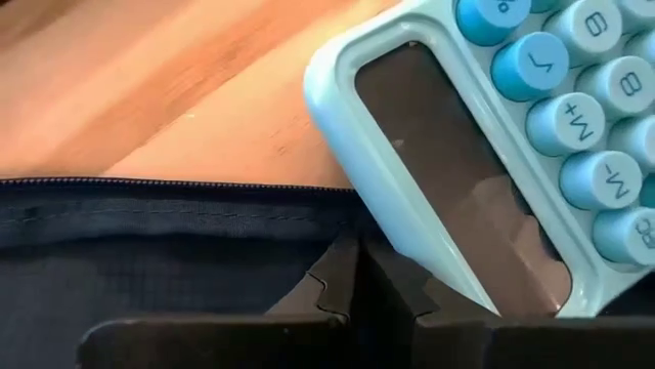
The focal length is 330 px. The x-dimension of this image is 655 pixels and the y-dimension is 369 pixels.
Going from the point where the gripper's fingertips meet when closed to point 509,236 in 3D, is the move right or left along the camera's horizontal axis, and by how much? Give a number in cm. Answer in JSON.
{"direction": "right", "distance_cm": 3.7}

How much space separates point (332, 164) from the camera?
0.346ft

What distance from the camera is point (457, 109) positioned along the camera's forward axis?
0.085m

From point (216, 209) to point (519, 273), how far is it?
3.41 inches

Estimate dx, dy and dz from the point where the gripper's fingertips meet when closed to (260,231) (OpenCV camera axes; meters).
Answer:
(-0.032, -0.006, -0.007)

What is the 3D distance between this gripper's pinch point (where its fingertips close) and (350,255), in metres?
0.026

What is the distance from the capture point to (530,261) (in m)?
0.087

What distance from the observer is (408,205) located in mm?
77

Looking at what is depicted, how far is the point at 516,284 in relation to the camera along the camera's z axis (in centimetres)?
8.6

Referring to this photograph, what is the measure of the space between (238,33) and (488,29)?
0.073 metres

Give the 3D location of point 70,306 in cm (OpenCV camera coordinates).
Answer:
(-7.6, 3.5, 9.5)

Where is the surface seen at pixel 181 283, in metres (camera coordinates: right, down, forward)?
(-0.045, 0.029, 0.100)

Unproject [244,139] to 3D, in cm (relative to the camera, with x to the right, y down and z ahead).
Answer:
(-2.6, -1.5, 10.2)

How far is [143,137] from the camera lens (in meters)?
0.098

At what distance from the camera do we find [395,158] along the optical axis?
78mm

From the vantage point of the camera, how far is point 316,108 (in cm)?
7.8

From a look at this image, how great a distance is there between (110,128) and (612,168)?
13.9 centimetres

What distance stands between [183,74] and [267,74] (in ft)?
0.085

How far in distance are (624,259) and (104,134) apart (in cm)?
14.9

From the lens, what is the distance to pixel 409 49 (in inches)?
3.26

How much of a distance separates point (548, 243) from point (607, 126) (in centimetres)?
3.7
